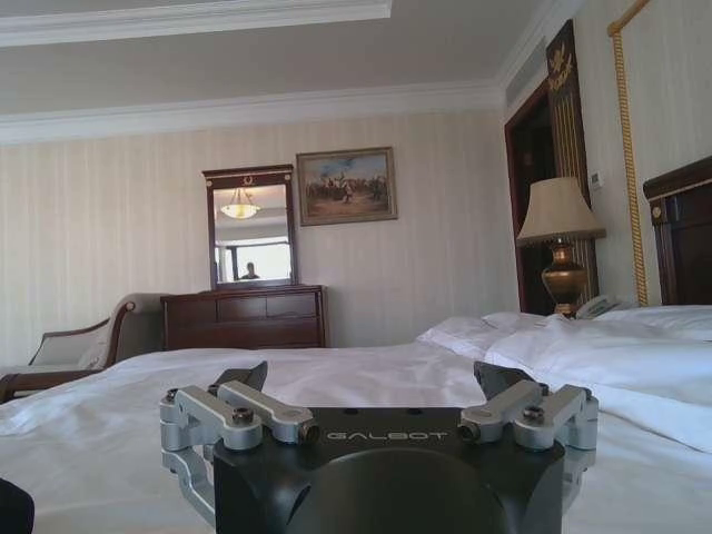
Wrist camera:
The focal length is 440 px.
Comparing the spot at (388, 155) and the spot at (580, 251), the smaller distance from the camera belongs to the spot at (580, 251).
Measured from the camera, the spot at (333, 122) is 11.8 feet away.
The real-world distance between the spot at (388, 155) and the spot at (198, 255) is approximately 5.8 feet.
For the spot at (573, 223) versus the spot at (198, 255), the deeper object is the spot at (198, 255).
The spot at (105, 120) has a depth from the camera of 11.9 feet.
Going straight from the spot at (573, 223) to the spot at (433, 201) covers 5.0 feet.
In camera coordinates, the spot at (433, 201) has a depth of 11.7 feet.
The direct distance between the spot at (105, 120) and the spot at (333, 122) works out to 6.3 feet.
